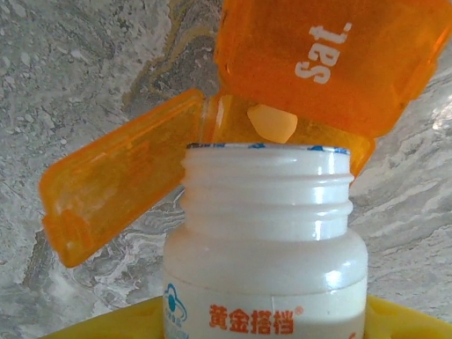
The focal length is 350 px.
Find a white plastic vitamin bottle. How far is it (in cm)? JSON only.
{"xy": [266, 263], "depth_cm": 6.1}
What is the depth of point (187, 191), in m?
0.071
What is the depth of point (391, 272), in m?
0.143
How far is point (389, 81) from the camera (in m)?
0.068
